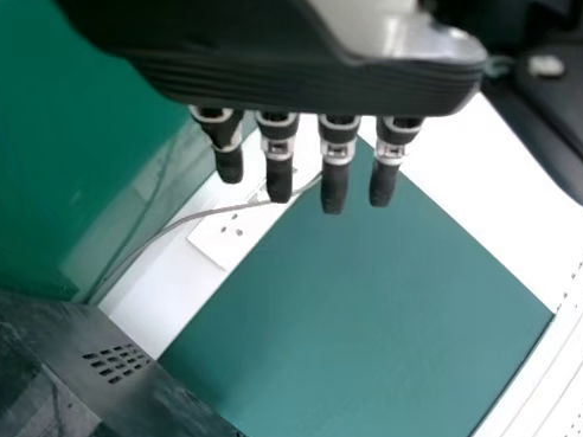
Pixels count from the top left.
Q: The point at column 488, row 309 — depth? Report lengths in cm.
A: roughly 71 cm
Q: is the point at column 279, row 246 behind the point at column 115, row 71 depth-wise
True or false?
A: true
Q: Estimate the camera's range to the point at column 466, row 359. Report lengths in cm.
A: roughly 70 cm
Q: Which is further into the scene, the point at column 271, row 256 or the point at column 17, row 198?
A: the point at column 271, row 256
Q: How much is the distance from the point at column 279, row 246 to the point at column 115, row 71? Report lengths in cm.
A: roughly 43 cm
